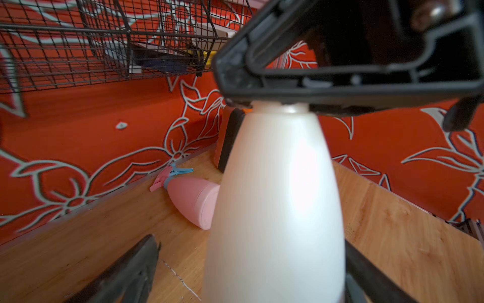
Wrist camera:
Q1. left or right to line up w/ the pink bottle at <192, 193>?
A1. Left

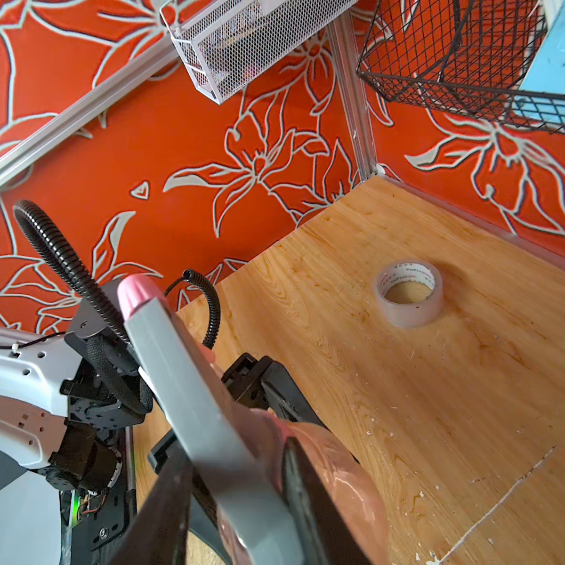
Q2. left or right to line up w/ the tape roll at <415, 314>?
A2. Right

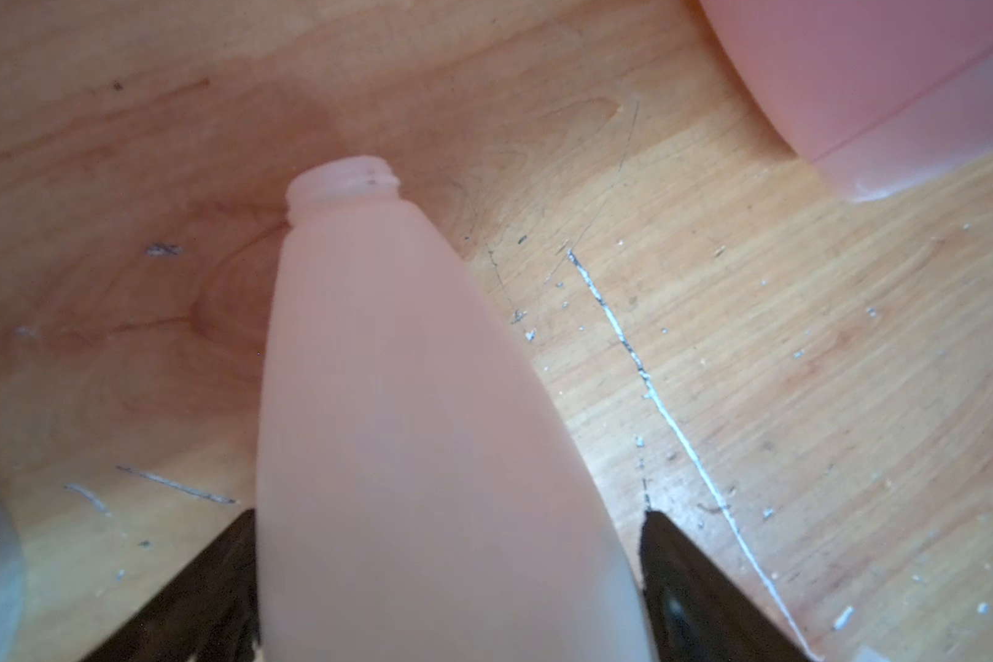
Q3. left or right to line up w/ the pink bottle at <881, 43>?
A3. Right

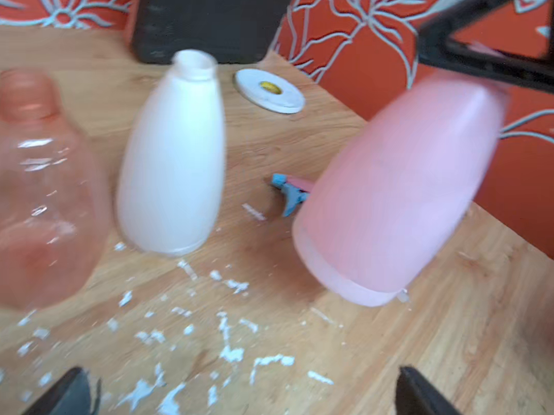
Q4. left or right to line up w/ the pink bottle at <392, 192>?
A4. Right

